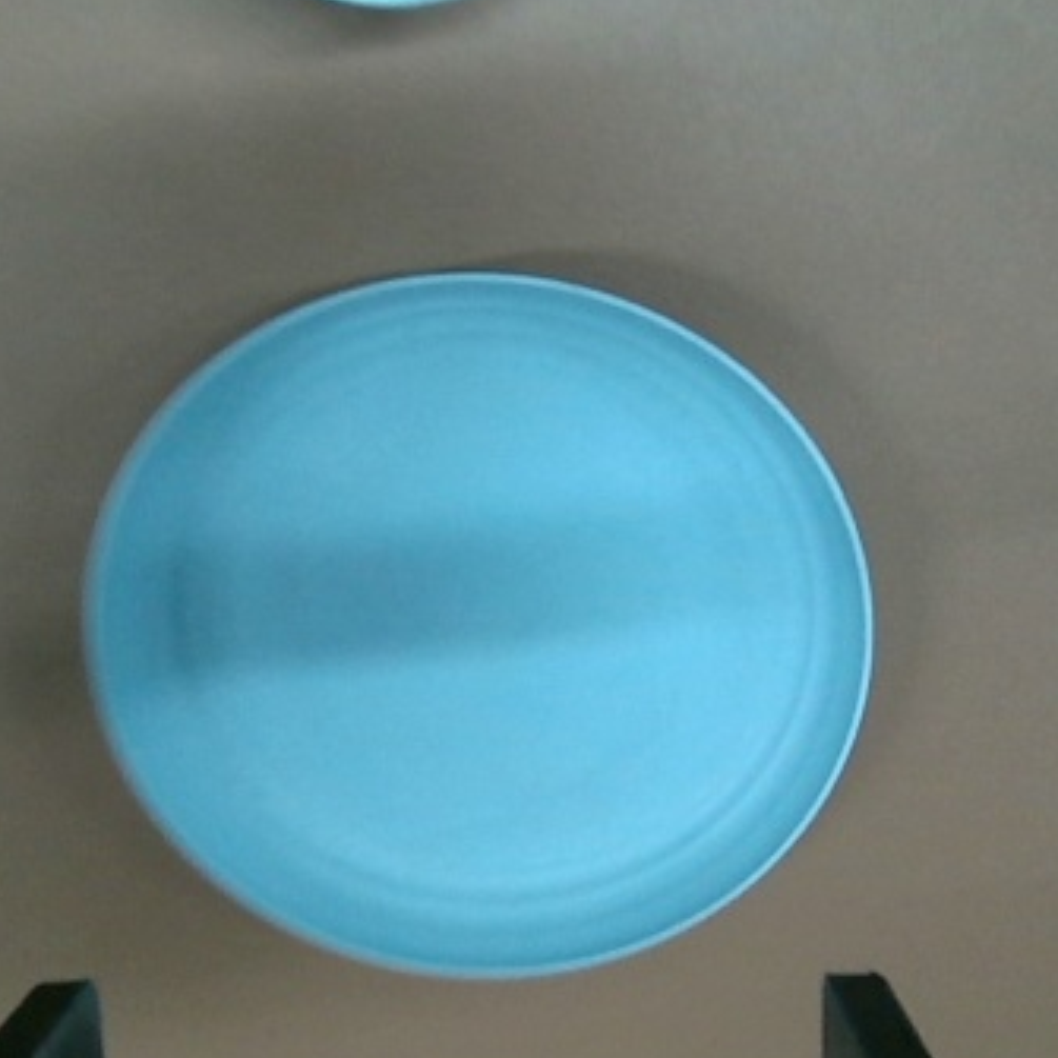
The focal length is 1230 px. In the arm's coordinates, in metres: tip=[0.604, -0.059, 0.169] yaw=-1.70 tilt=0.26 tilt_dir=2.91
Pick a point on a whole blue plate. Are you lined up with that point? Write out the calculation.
Whole blue plate: pixel (475, 617)
Spot straight below the gripper: (516, 538)
Offset right in the picture ≈ -0.011 m
Offset up in the picture ≈ -0.023 m
Picture right, in the arm's axes = (cos(yaw), sin(yaw)) = (cos(-1.70), sin(-1.70)) = (-0.129, -0.992)
Picture up, in the arm's axes = (-sin(yaw), cos(yaw)) = (0.992, -0.129)
Move = offset right * picture right + offset up * picture up = -0.011 * (-0.129, -0.992) + (-0.023) * (0.992, -0.129) = (-0.021, 0.014) m
New position = tip + move = (0.604, -0.059) + (-0.021, 0.014) = (0.583, -0.045) m
Distance to move = sqrt((-0.021)^2 + 0.014^2) = 0.025 m
Lined up (within 0.02 m)? 0.025 >= 0.02, so no
